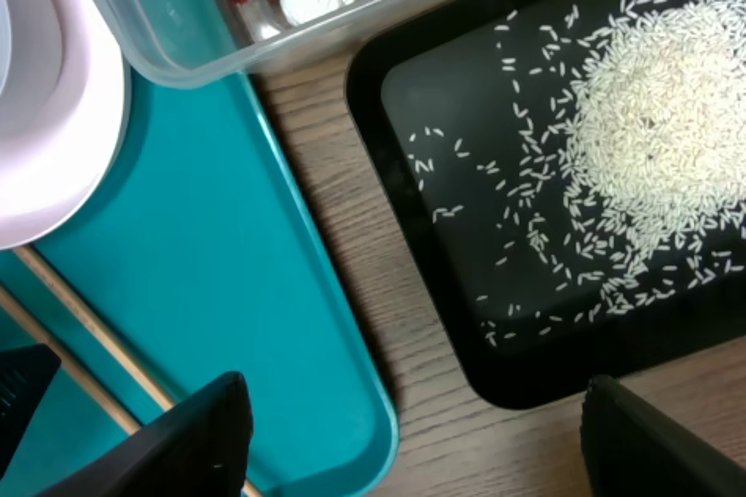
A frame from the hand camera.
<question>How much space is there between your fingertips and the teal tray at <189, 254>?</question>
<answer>0.224 m.</answer>
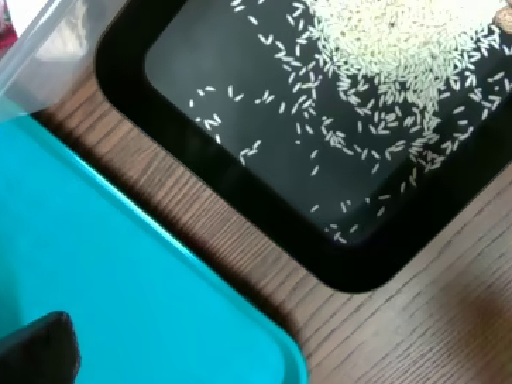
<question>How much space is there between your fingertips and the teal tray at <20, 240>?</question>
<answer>0.247 m.</answer>
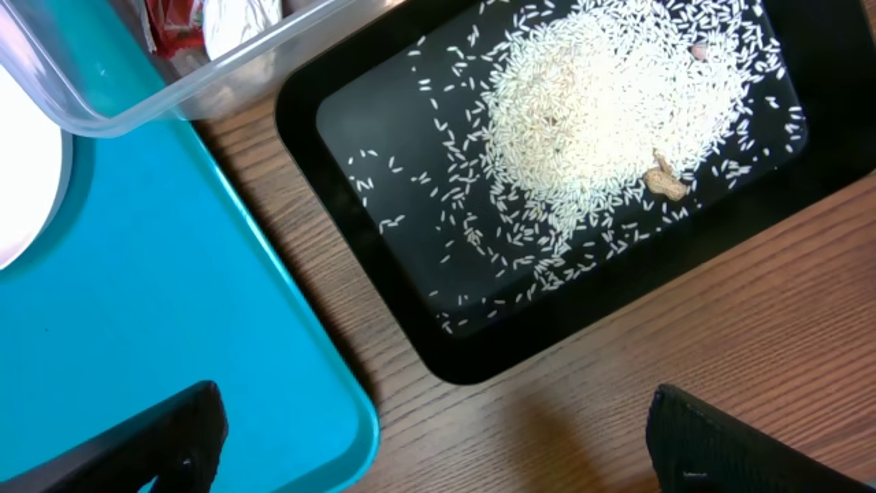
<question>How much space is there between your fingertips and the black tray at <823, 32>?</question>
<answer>0.281 m.</answer>
